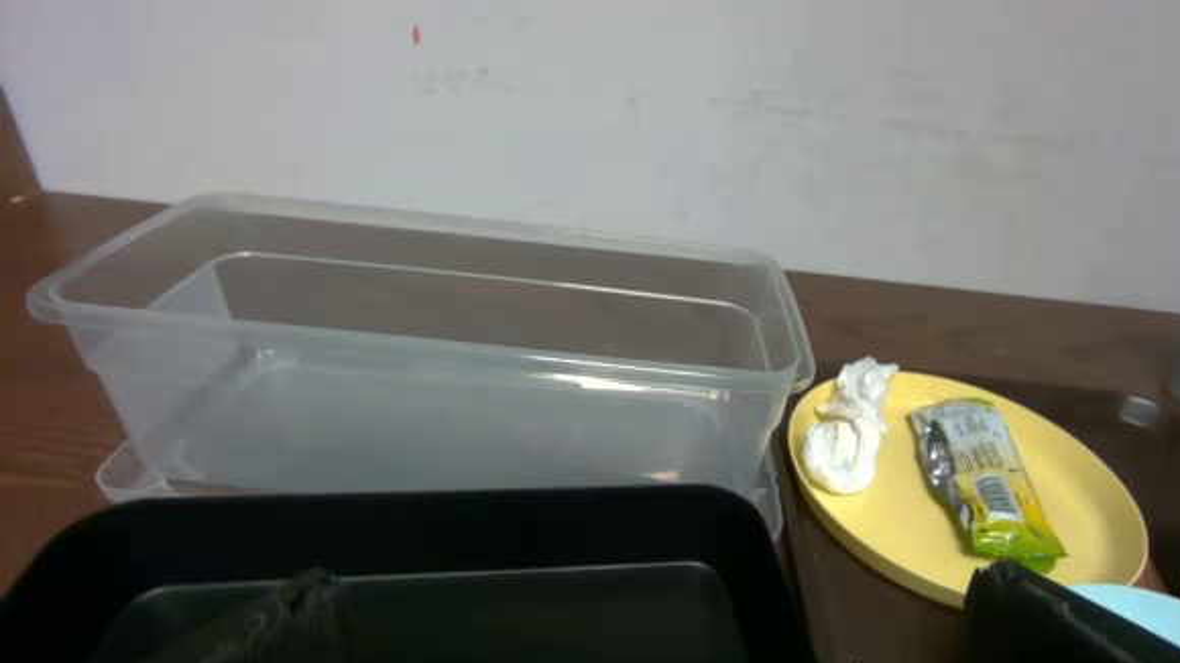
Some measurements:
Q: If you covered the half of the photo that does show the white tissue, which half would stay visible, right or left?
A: Left
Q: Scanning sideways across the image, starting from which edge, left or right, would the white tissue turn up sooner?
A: Right
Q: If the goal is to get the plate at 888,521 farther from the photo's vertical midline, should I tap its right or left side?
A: Left
